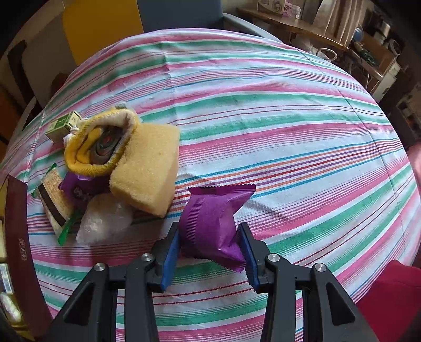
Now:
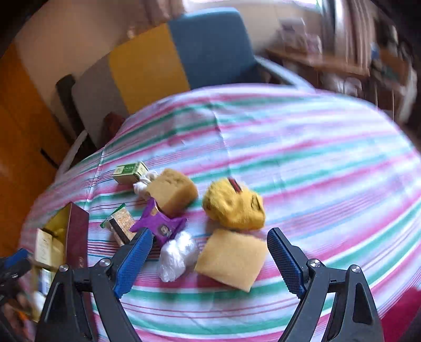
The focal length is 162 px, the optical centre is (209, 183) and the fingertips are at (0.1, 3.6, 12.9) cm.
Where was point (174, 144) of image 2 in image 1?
[114, 88]
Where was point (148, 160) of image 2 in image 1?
[84, 110]
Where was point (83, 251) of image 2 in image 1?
[22, 230]
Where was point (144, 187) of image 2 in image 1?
[72, 138]
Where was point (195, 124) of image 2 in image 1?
[140, 65]
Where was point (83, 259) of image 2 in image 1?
[24, 240]
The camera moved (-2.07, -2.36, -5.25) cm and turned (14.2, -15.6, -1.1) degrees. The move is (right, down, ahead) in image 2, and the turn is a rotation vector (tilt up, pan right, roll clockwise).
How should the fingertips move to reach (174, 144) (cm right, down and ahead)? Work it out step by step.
In image 1: (114, 88)
Lens distortion: too large to triangulate
Estimated depth ≈ 33.3 cm
Right of the camera ≈ -7.4 cm
Down from the camera ≈ -8.4 cm
From the fingertips = (right, down, depth) - fingertips = (-7.4, -8.4, 33.3) - (0.1, 3.6, 12.9) = (-7.5, -12.0, 20.4) cm
Between the fingers? no
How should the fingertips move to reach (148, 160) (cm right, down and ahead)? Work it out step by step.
In image 1: (84, 110)
Lens distortion: too large to triangulate
Estimated depth ≈ 32.5 cm
Right of the camera ≈ -13.1 cm
Down from the camera ≈ -4.9 cm
From the fingertips = (right, down, depth) - fingertips = (-13.1, -4.9, 32.5) - (0.1, 3.6, 12.9) = (-13.2, -8.5, 19.6) cm
Between the fingers? no
